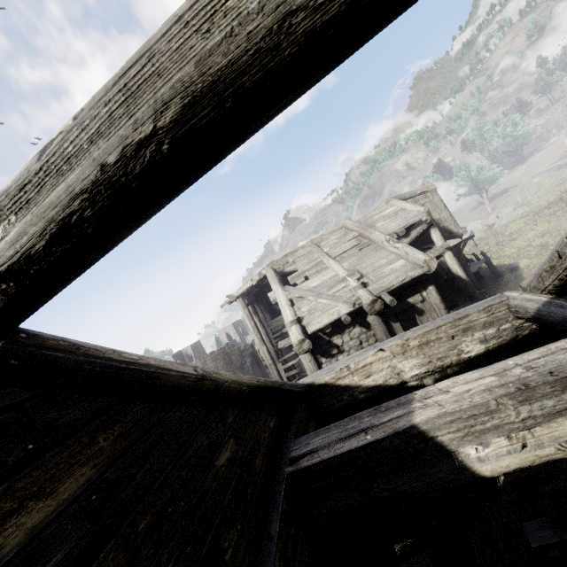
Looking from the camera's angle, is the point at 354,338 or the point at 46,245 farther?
the point at 354,338

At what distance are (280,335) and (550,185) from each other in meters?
43.3

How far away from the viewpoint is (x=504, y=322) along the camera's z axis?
4984 mm

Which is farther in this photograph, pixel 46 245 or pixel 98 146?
pixel 46 245

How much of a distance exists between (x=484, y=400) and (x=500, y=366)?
0.70 m

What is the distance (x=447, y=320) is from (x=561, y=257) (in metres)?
1.94

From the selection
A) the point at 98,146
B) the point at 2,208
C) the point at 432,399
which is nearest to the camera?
the point at 98,146

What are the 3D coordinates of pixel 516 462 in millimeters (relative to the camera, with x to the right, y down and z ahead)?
(2272, 1746, 2760)

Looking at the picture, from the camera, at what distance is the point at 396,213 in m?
13.0

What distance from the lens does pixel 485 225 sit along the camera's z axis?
135ft

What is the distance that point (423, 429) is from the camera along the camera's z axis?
9.57 ft

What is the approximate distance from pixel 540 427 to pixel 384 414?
1.44 meters

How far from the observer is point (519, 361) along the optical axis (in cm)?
320

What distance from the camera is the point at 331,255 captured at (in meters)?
12.5

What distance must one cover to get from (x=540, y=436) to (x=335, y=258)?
987 cm

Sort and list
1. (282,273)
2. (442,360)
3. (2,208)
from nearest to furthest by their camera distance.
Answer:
(2,208) → (442,360) → (282,273)

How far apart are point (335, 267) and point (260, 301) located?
872cm

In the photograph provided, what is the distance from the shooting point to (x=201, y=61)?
914 millimetres

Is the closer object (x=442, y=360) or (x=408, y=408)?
(x=408, y=408)

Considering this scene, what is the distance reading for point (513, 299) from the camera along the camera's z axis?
477 centimetres

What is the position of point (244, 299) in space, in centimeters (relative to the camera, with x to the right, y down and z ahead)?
(-201, 81, 1482)

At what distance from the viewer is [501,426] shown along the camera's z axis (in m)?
2.82

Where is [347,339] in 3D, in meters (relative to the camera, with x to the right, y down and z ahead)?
(2.16, 1.89, 9.52)
